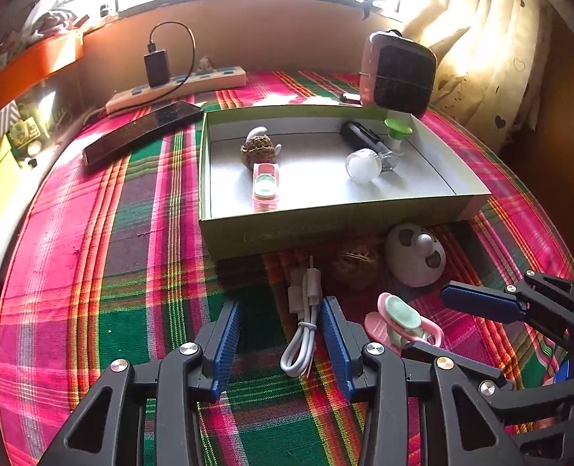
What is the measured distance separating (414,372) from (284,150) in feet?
0.669

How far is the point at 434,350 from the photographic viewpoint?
0.084 meters

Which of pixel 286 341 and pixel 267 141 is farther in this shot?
pixel 267 141

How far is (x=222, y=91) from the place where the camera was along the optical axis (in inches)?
13.22

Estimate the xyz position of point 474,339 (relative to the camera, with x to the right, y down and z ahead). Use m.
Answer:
(0.129, 0.070, 0.115)

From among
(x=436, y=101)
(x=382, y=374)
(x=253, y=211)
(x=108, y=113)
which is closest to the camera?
(x=382, y=374)

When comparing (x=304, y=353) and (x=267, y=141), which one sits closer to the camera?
(x=304, y=353)

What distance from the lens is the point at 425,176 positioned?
21.8 cm

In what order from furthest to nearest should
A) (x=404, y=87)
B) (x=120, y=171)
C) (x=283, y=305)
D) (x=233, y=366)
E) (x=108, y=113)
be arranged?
(x=108, y=113), (x=404, y=87), (x=120, y=171), (x=283, y=305), (x=233, y=366)

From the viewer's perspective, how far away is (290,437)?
8.3 centimetres

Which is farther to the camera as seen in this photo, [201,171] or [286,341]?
[201,171]

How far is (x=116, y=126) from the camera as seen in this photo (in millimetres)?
273

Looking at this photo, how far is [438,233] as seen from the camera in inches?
6.76

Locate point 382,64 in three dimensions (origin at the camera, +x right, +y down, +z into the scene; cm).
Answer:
(13.1, -23.0, 25.1)

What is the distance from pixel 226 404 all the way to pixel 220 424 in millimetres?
12

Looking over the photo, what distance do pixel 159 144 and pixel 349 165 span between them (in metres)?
0.200

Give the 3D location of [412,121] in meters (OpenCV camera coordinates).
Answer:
(0.154, -0.138, 0.244)

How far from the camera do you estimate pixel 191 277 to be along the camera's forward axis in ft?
0.441

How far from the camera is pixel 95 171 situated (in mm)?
196

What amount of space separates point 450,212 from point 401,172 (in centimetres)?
7.2

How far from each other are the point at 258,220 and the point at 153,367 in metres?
0.083

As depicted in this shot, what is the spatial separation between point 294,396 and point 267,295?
58mm

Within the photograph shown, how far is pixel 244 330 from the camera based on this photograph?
0.386 ft
